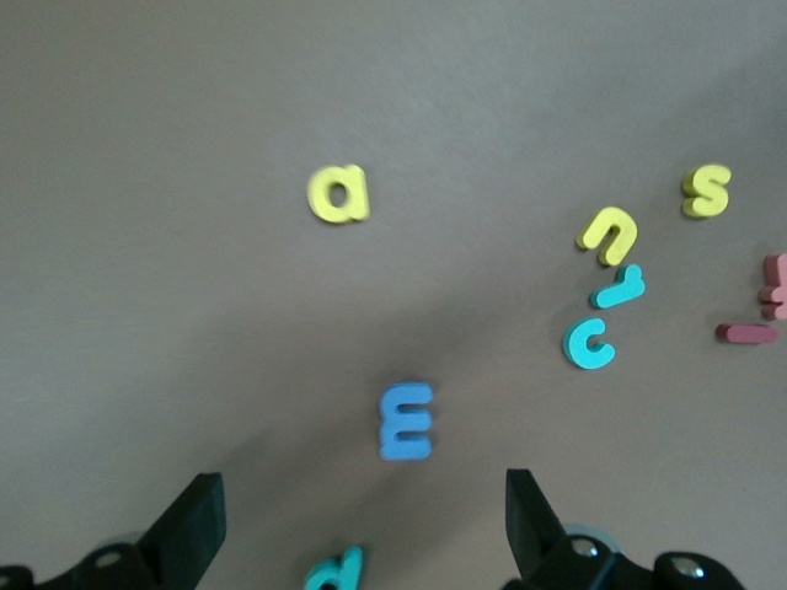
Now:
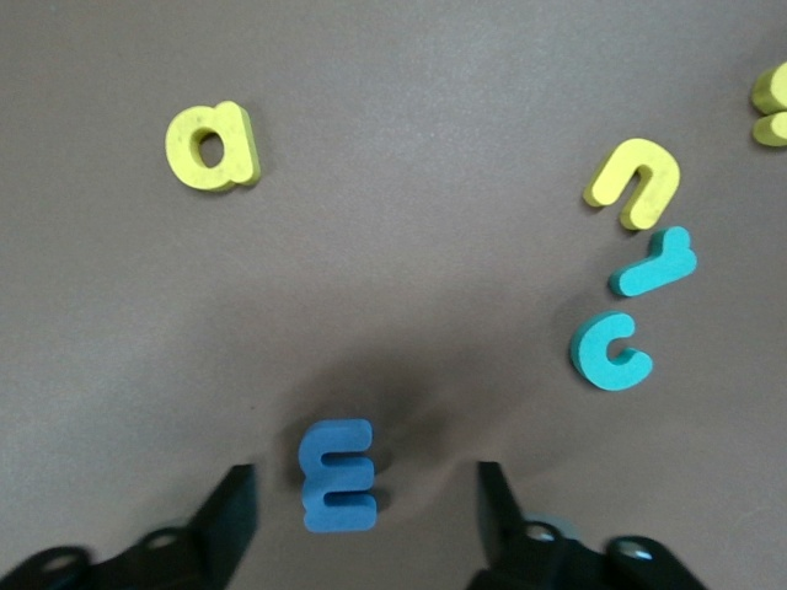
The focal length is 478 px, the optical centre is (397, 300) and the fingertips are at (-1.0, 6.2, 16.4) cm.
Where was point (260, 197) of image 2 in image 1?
[366, 229]
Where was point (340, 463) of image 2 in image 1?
[408, 412]
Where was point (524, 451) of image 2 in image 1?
[529, 410]
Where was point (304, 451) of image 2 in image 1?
[384, 402]
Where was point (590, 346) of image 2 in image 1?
[576, 339]
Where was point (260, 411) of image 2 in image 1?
[353, 374]
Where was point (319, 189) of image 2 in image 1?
[405, 226]
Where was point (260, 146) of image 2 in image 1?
[370, 197]
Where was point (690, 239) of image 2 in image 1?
[642, 272]
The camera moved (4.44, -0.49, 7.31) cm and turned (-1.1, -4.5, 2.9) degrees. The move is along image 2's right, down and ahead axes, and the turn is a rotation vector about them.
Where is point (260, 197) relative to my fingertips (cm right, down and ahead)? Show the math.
Same point in image 1: (366, 229)
Lens distortion: small
With the camera's turn undone = (366, 229) rotated by (1.1, 4.5, -2.9) degrees = (400, 220)
Disparity in x = 400 - 260 = 140 px
Pixels from centre = 400 - 397 = 3 px
Depth = (focal length * move right - pixels from centre * move ahead) / disparity = (478 * 4.44 - 3 * 7.31) / 140 = (2122.32 - 21.93) / 140 = 2100.39 / 140 = 15.0 cm
Right of the camera = (x - centre x) * depth / focal length = (260 - 397) * 15.0 / 478 = -4.3 cm
Down from the camera = (y - centre y) * depth / focal length = (197 - 300) * 15.0 / 478 = -3.2 cm
Offset = (right, down, depth) - fingertips = (-4.3, -3.2, 15.0) - (-1.0, 6.2, 16.4) = (-3.3, -9.4, -1.4) cm
Between the fingers? no
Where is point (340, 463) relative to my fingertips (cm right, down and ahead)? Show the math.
Same point in image 1: (408, 412)
Lens distortion: small
With the camera's turn undone = (408, 412) rotated by (1.1, 4.5, -2.9) degrees = (451, 401)
Disparity in x = 451 - 340 = 111 px
Pixels from centre = 451 - 397 = 54 px
Depth = (focal length * move right - pixels from centre * move ahead) / disparity = (478 * 4.44 - 54 * 7.31) / 111 = (2122.32 - 394.74) / 111 = 1727.58 / 111 = 15.6 cm
Right of the camera = (x - centre x) * depth / focal length = (340 - 397) * 15.6 / 478 = -1.9 cm
Down from the camera = (y - centre y) * depth / focal length = (463 - 300) * 15.6 / 478 = 5.3 cm
Offset = (right, down, depth) - fingertips = (-1.9, 5.3, 15.6) - (-1.0, 6.2, 16.4) = (-0.9, -0.9, -0.8) cm
Between the fingers? yes
